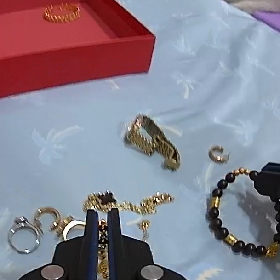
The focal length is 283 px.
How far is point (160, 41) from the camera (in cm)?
39.8
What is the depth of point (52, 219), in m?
0.181
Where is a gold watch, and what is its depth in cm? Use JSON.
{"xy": [153, 142], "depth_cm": 23.0}
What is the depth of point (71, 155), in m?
0.226
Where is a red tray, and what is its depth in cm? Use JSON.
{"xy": [47, 78], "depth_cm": 28.6}
